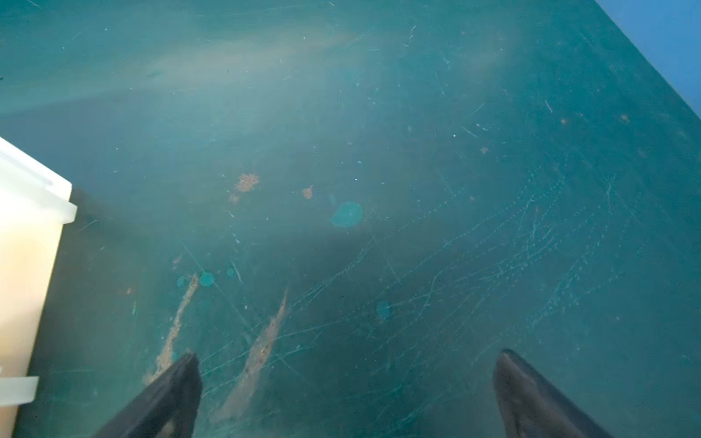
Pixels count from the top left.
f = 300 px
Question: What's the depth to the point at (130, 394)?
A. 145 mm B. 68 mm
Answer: A

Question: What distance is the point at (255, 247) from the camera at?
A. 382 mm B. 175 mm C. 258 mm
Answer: B

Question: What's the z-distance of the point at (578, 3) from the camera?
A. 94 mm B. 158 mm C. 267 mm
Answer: C

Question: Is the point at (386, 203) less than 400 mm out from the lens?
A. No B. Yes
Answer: B

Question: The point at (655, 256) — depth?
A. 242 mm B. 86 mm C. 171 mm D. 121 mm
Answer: C

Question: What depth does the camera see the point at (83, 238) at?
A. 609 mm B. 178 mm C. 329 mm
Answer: B

